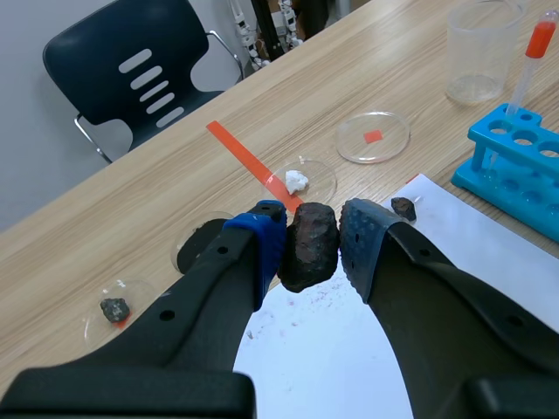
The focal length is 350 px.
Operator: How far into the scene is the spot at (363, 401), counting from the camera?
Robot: approx. 0.263 m
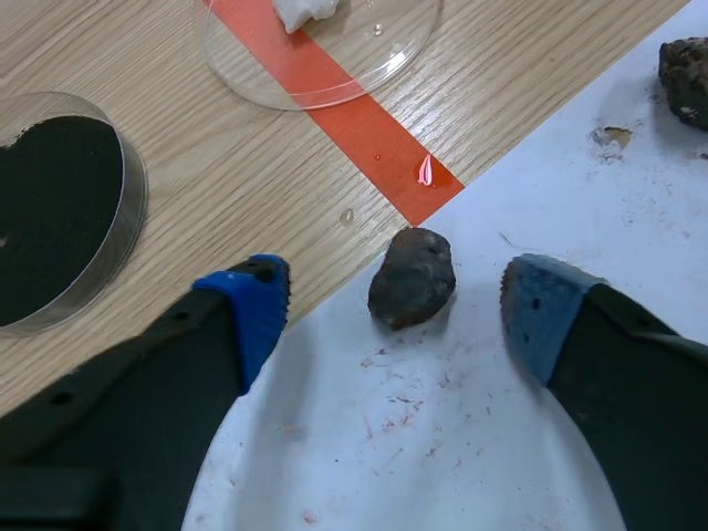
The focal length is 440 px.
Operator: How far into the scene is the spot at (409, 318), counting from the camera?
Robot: approx. 0.112 m
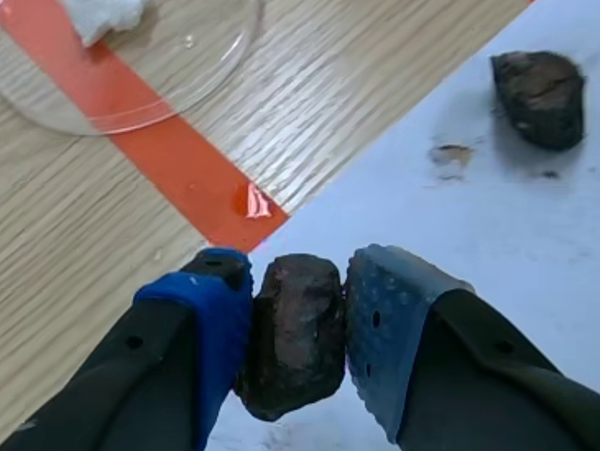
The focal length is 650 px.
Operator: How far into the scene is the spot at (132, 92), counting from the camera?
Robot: approx. 0.195 m
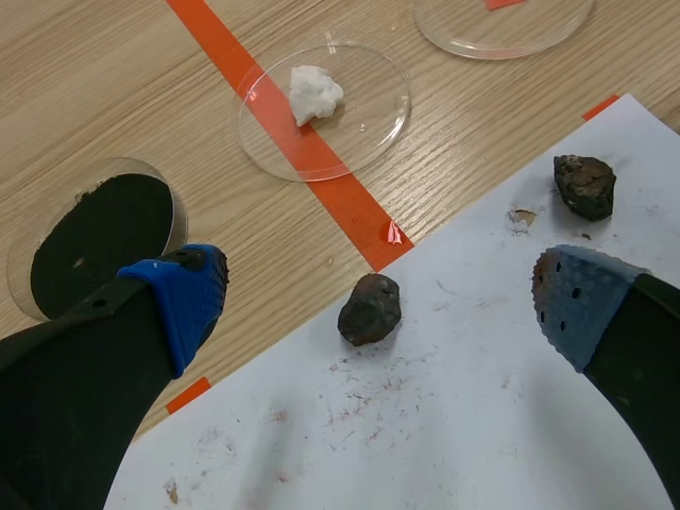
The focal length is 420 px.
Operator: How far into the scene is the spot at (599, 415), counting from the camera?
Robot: approx. 0.139 m
